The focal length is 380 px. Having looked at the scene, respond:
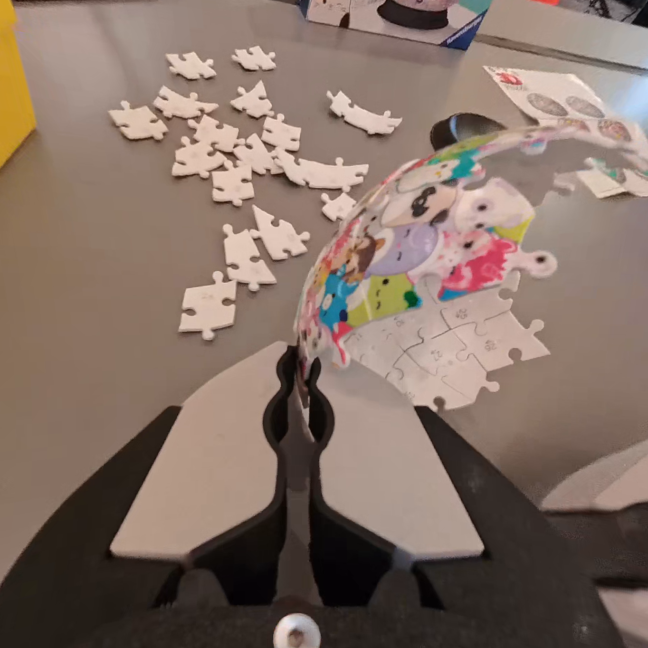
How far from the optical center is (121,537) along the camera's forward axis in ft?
0.192

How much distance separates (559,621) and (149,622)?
57 millimetres

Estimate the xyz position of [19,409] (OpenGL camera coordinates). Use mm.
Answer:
(-125, -36, -145)

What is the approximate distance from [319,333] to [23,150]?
0.232 m

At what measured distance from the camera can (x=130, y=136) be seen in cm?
25.2

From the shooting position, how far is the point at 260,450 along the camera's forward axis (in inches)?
3.08

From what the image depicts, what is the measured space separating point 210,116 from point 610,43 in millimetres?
663

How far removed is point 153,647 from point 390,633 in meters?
0.030

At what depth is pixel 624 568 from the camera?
17.6 cm

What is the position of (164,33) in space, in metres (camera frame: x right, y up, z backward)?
(-0.131, 0.228, -0.335)

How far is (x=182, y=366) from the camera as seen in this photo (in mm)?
175

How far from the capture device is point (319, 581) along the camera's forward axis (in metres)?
0.138

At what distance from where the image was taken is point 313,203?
26.7 centimetres

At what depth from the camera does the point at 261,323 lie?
20.1 centimetres

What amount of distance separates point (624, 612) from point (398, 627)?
12.5 cm

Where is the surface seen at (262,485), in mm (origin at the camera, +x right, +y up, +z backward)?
(-12, -32, -70)

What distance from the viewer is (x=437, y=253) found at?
0.289 ft
